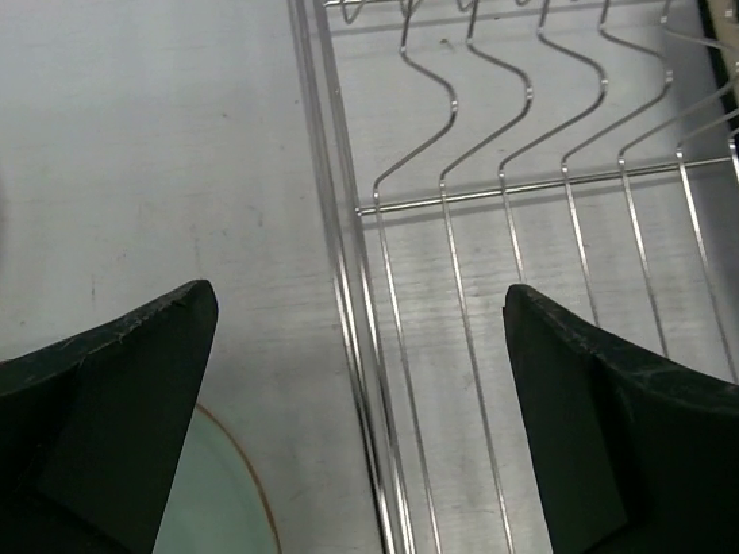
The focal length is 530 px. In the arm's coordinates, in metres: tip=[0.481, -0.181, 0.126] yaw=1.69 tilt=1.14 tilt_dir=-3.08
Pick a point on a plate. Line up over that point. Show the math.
Plate: at (216, 514)
Where the gripper would land: (342, 327)
Offset right in the image ≈ -0.053 m
Offset up in the image ≈ -0.081 m
Image right, in the arm's axes = (cos(yaw), sin(yaw)) = (cos(1.69), sin(1.69)) = (-0.119, 0.993)
Image up, in the arm's axes = (-sin(yaw), cos(yaw)) = (-0.993, -0.119)
Move = offset right × image right + offset up × image up = -0.053 × (-0.119, 0.993) + (-0.081) × (-0.993, -0.119) = (0.087, -0.043) m
New position = tip + move = (0.481, -0.181) + (0.087, -0.043) = (0.568, -0.224) m
Length of the move = √(0.087² + (-0.043)²) = 0.097 m
Lined up to begin with (within 0.02 m)? 0.097 ≥ 0.02, so no
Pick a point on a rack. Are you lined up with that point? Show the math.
Rack: at (519, 124)
Where the gripper would land: (342, 327)
Offset right in the image ≈ 0.093 m
Offset up in the image ≈ 0.108 m
Image right, in the arm's axes = (cos(yaw), sin(yaw)) = (cos(1.69), sin(1.69)) = (-0.119, 0.993)
Image up, in the arm's axes = (-sin(yaw), cos(yaw)) = (-0.993, -0.119)
Move = offset right × image right + offset up × image up = 0.093 × (-0.119, 0.993) + 0.108 × (-0.993, -0.119) = (-0.118, 0.079) m
New position = tip + move = (0.481, -0.181) + (-0.118, 0.079) = (0.363, -0.102) m
Length of the move = √((-0.118)² + 0.079²) = 0.142 m
Lined up (within 0.02 m)? 0.142 ≥ 0.02, so no
